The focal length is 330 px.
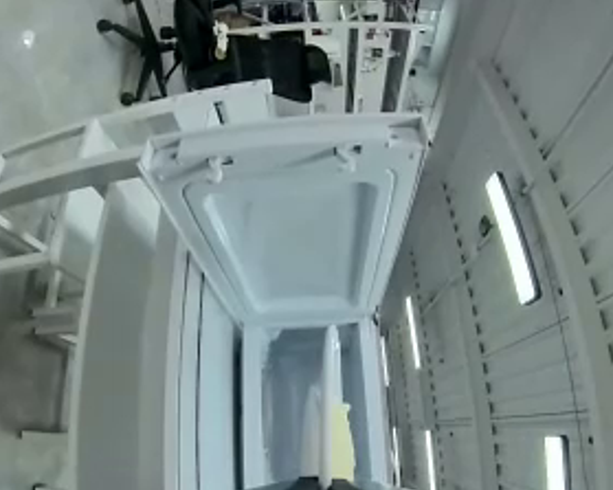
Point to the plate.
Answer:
(335, 422)

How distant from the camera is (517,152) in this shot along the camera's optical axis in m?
2.489

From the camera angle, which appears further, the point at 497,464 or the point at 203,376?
the point at 497,464

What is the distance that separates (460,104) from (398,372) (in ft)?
11.097

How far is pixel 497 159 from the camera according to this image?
2.922m

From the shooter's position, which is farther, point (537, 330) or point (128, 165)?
point (537, 330)

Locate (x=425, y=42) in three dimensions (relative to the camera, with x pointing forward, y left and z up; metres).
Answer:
(3.554, -1.309, 2.363)

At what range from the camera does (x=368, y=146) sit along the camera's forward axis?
26.5cm

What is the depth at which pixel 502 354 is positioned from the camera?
2924 millimetres

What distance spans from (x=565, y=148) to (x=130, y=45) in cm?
287.8

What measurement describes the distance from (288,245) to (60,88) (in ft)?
4.400

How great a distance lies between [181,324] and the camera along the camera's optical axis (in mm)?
357

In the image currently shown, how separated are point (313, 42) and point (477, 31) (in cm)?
159.5

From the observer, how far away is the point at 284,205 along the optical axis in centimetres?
32.2

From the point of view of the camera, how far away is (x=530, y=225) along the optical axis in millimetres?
2413

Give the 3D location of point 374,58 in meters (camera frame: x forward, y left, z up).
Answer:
(2.749, -0.562, 1.618)

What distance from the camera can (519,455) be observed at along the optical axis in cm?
237.4

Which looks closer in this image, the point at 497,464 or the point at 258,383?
the point at 258,383
